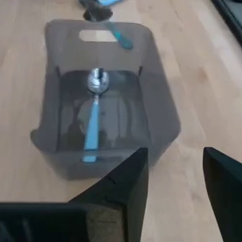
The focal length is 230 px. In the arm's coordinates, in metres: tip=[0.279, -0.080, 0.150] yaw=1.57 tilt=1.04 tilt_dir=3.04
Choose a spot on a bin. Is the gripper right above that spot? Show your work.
Bin: at (106, 94)
Spot straight below the gripper: (137, 232)
Gap right in the picture ≈ -0.056 m
Gap up in the picture ≈ 0.182 m
Picture right, in the arm's axes = (cos(yaw), sin(yaw)) = (cos(1.57), sin(1.57)) = (0.001, 1.000)
Picture up, in the arm's axes = (-sin(yaw), cos(yaw)) = (-1.000, 0.001)
Move = gap right × picture right + gap up × picture up = -0.056 × (0.001, 1.000) + 0.182 × (-1.000, 0.001) = (-0.182, -0.056) m
Target = tip + move = (0.279, -0.080) + (-0.182, -0.056) = (0.097, -0.136) m
Distance to move = √((-0.182)² + (-0.056)²) = 0.190 m
Lined up (within 0.02 m)? 0.190 ≥ 0.02, so no
